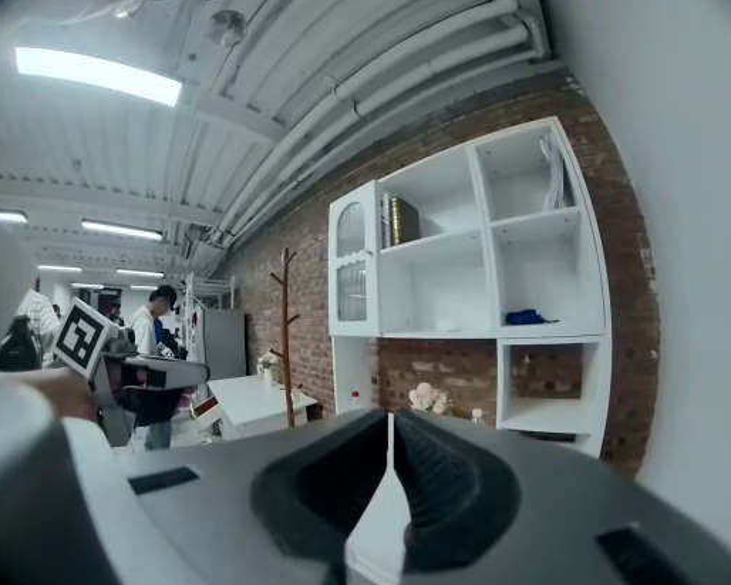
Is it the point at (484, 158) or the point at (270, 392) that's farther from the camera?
The point at (270, 392), by depth.
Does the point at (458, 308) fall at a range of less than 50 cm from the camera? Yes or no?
no
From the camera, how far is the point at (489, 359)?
Depth: 77.4 cm.
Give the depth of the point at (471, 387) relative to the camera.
It's about 81.2 cm away.
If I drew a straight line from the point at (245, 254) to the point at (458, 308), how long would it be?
They're about 313.7 cm apart.
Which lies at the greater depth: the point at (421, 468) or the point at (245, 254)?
The point at (245, 254) is further.
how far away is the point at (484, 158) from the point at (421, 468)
Estimated: 88.6 cm.
